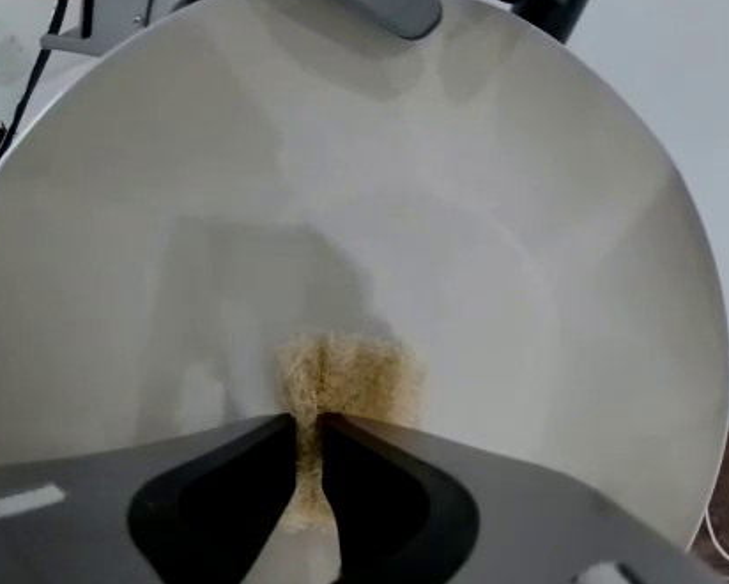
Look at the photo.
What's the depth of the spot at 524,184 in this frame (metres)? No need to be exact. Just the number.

0.14

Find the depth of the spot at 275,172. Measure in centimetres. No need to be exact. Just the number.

11

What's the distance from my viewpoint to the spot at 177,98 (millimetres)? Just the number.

85

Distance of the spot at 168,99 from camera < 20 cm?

Yes.

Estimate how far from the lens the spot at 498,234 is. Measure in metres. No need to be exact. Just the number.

0.14

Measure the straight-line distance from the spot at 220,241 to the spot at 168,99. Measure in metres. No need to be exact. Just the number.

0.07

